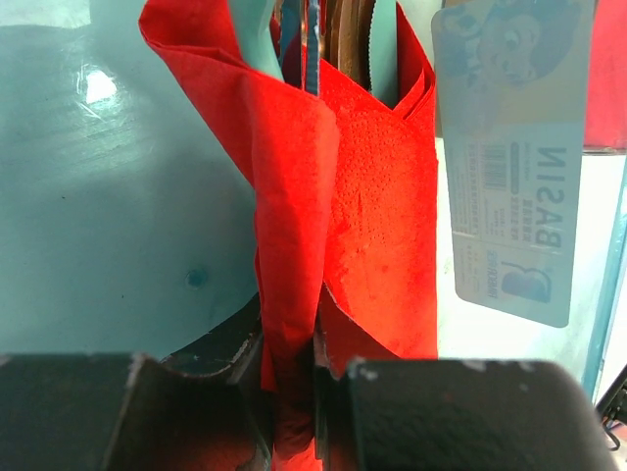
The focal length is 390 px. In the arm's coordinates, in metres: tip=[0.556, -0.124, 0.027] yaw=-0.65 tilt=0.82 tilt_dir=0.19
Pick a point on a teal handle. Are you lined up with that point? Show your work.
Teal handle: at (251, 15)
Going straight down, the gripper lands at: (287, 277)
Error right in the picture ≈ -0.036 m
Error up in the picture ≈ 0.081 m
Picture right, in the arm's axes = (cos(yaw), sin(yaw)) = (cos(-0.65), sin(-0.65)) = (0.796, -0.605)
Picture up, in the arm's axes = (-sin(yaw), cos(yaw)) = (0.605, 0.796)
Move = error right × picture right + error up × picture up = -0.036 × (0.796, -0.605) + 0.081 × (0.605, 0.796) = (0.020, 0.086) m
Goal = tip + move = (0.556, -0.124) + (0.020, 0.086) = (0.576, -0.038) m
Distance to move = √(0.020² + 0.086²) = 0.088 m
Lined up (within 0.02 m)? 0.088 ≥ 0.02, so no
